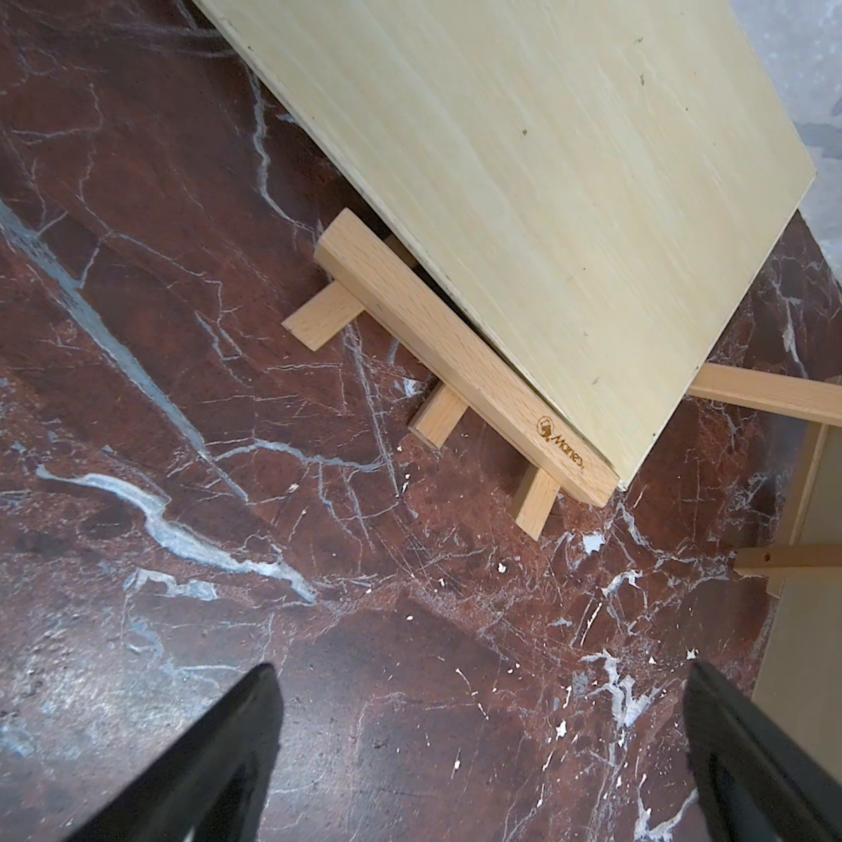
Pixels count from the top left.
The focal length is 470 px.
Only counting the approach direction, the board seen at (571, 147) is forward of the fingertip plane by 9.5 in.
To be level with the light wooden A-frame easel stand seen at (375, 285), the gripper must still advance 5.9 in.
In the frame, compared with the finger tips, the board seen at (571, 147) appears higher.
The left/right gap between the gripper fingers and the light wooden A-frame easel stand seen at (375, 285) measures 1.9 in left.
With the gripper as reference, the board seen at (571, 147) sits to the right.
